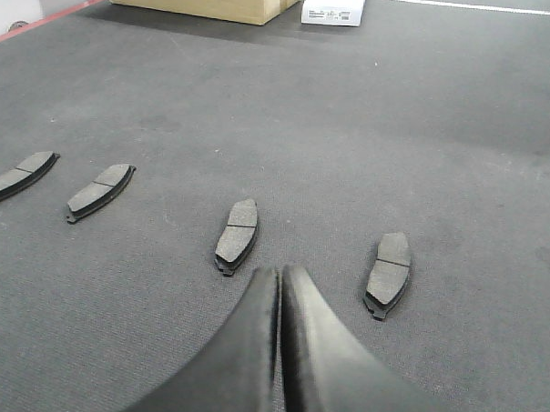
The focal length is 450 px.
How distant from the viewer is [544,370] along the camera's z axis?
379mm

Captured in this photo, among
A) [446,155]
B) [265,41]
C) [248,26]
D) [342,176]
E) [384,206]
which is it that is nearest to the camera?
[384,206]

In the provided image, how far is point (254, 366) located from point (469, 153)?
63.0 centimetres

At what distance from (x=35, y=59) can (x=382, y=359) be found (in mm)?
886

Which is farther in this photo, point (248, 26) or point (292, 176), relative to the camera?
point (248, 26)

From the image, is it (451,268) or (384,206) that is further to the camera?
(384,206)

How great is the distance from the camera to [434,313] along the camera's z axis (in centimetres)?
42.3

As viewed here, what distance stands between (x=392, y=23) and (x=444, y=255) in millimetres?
791

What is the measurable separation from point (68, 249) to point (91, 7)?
95.1 cm

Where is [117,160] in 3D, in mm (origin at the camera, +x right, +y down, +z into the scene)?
(-217, -63, 624)

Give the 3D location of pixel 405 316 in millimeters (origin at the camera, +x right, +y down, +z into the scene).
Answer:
(120, 101, 421)

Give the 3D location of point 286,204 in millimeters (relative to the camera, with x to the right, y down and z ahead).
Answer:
(14, -2, 548)

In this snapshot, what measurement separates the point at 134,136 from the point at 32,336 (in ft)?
1.121

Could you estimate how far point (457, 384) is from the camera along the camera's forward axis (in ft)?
1.218

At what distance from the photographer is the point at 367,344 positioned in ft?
1.310

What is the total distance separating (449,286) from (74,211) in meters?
0.414

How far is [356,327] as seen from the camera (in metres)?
0.412

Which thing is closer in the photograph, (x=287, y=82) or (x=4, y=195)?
(x=4, y=195)

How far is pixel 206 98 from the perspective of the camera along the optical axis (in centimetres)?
77.0

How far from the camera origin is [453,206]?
54.4cm

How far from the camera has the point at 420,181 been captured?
22.89 inches

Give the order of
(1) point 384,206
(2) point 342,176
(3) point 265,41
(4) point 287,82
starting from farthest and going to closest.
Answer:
1. (3) point 265,41
2. (4) point 287,82
3. (2) point 342,176
4. (1) point 384,206

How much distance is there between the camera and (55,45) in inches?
38.43
